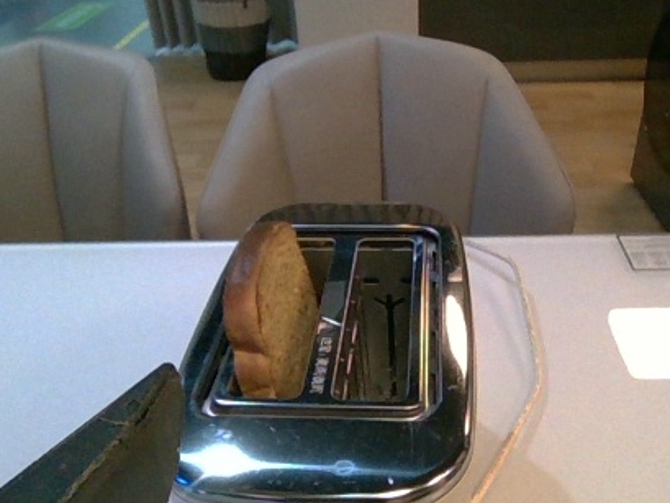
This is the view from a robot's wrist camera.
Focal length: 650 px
1. does the camera sit more than 100cm from the surface at (503, 307)
Return a boolean.
false
2. Of the surface at (285, 287) and the surface at (575, 425), is the latter farther from the camera? Return a boolean.
true
3. What's the depth of the surface at (421, 441) in this frame (centimetres)?
It's 28.6cm away.
4. Report the depth value at the surface at (577, 354). [centimetres]
I'd say 59.0cm.
5. Say which is more distant from the camera: the surface at (349, 143) or the surface at (126, 456).
I think the surface at (349, 143).
